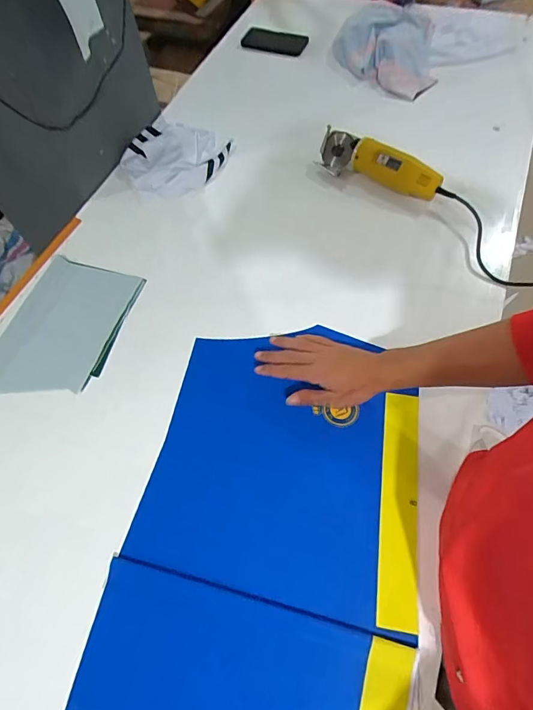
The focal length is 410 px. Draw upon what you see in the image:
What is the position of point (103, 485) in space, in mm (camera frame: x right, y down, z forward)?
(-225, 180, 570)

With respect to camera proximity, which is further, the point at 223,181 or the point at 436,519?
the point at 223,181

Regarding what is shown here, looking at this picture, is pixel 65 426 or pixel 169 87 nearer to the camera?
pixel 65 426

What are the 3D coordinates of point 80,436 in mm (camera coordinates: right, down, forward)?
(-270, 118, 597)

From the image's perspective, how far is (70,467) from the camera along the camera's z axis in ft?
1.92

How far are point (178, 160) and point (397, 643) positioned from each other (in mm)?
873

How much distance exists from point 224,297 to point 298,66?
0.73 metres

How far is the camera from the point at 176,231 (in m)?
0.79

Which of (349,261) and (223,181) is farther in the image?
(223,181)

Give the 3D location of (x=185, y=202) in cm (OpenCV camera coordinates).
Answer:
(-16.1, -30.3, 82.1)

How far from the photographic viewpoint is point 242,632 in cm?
46.2

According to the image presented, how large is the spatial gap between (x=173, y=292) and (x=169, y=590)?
441mm

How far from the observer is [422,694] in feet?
1.43

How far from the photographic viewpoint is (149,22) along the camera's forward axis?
1.55 m

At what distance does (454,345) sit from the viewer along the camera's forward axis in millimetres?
480

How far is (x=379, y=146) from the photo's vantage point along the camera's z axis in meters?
0.77

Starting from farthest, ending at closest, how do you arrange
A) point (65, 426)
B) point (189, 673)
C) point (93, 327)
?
1. point (93, 327)
2. point (65, 426)
3. point (189, 673)

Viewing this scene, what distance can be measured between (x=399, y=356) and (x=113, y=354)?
1.403ft

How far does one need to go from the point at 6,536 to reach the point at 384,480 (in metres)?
0.51

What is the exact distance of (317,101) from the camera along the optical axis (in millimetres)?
1094

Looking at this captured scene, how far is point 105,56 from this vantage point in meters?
0.79

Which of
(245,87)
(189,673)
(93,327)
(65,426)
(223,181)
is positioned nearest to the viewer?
(189,673)

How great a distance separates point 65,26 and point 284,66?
60.0cm
